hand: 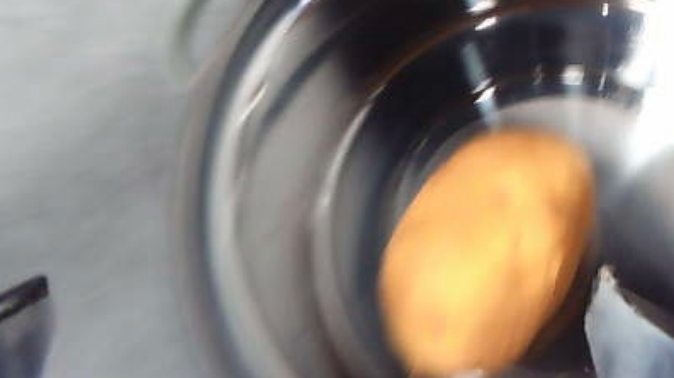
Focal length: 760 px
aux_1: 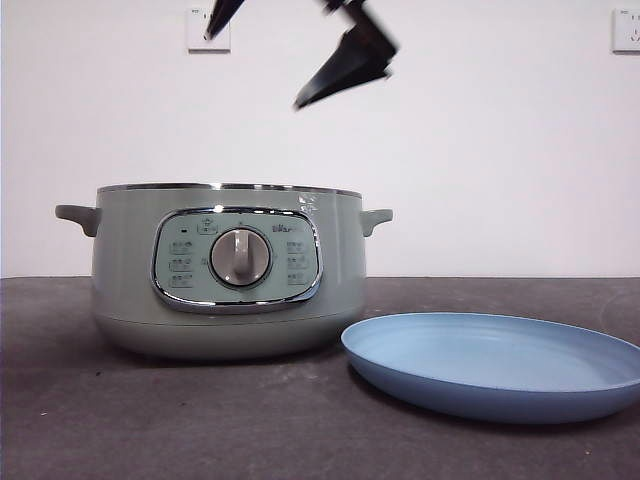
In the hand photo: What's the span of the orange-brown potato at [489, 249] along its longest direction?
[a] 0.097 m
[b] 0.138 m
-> [a]
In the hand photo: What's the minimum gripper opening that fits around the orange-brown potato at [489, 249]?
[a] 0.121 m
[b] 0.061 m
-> [b]
